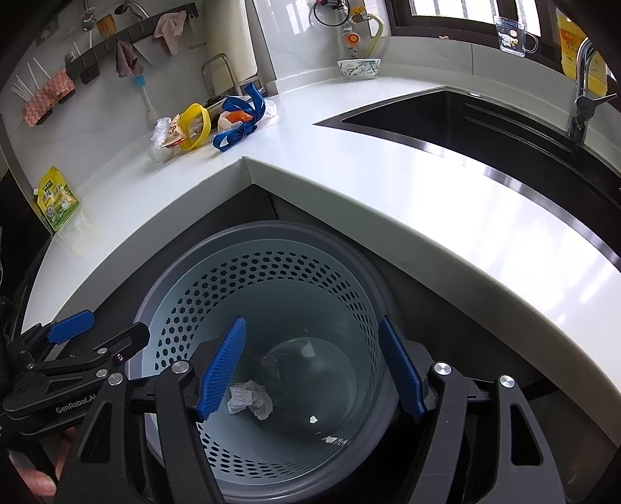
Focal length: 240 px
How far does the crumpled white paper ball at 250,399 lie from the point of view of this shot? ~29.1 cm
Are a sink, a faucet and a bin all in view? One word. Yes
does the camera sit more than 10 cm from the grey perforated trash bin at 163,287 yes
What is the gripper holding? Nothing
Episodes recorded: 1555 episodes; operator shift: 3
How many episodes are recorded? 1555 episodes
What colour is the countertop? White
